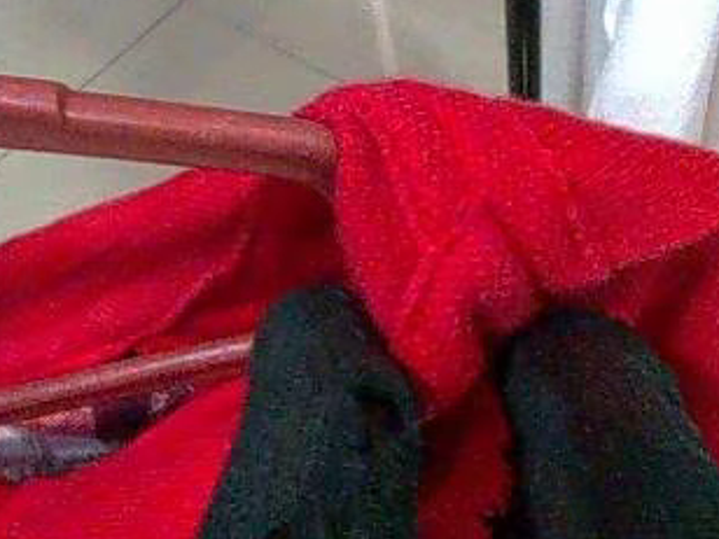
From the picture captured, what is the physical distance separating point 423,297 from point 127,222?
87 mm

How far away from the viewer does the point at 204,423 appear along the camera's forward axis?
0.15 metres

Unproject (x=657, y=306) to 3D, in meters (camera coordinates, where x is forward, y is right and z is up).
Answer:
(0.095, 0.031, -0.004)

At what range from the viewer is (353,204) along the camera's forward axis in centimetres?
8.3

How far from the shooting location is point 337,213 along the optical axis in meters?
0.09

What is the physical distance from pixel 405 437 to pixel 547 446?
1.0 centimetres

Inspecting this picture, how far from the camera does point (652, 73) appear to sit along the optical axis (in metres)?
0.33

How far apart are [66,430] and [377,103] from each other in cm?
10.5

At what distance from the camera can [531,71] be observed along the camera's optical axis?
0.66 m

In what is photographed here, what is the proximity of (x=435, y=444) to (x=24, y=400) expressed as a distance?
0.10 m

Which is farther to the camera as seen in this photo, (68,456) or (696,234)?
(68,456)

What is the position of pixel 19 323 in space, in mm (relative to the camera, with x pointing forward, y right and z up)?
(167, -60, -10)

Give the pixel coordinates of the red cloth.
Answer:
(570, 204)

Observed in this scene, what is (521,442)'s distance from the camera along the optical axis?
0.231 feet

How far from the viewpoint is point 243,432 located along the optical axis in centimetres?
6.9

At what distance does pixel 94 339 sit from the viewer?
0.530 feet

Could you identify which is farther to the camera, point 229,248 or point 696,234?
point 229,248

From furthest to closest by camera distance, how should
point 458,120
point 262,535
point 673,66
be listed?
point 673,66 → point 458,120 → point 262,535
